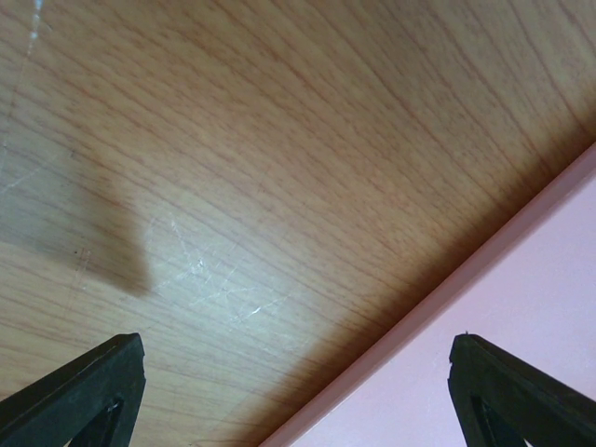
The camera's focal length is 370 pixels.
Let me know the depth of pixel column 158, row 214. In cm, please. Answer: 9.6 centimetres.
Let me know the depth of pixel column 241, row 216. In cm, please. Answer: 10.2 centimetres.
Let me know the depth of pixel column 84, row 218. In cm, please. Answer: 9.1 centimetres.
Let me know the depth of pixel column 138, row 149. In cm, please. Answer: 8.6 centimetres.
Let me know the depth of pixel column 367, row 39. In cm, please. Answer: 8.7 centimetres.
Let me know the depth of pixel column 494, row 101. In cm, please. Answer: 10.4 centimetres.
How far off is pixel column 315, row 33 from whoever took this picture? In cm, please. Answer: 8.3 centimetres.
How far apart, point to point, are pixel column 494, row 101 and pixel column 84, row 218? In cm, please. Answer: 11.6 centimetres.
